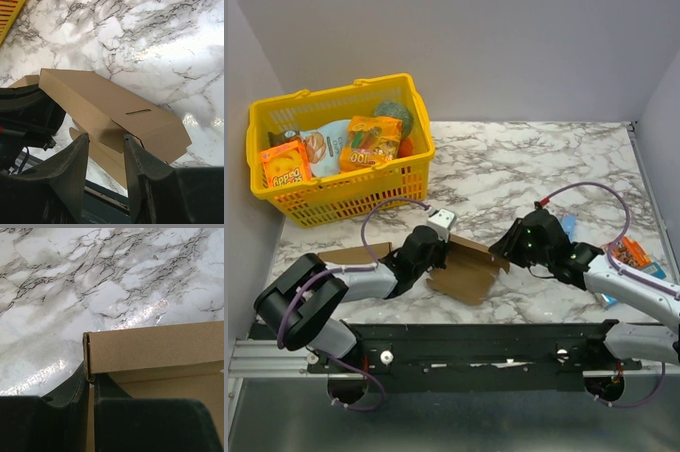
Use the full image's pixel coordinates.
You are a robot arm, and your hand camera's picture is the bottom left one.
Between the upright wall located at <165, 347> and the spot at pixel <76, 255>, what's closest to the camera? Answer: The upright wall located at <165, 347>
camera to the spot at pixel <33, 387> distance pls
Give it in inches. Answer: Approx. 6.5 in
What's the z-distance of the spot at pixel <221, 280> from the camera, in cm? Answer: Approx. 21.8 cm
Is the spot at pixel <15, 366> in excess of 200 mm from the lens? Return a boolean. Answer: False
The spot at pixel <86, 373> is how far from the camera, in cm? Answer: Approx. 10.1 cm
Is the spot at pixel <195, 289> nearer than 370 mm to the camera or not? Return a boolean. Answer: True
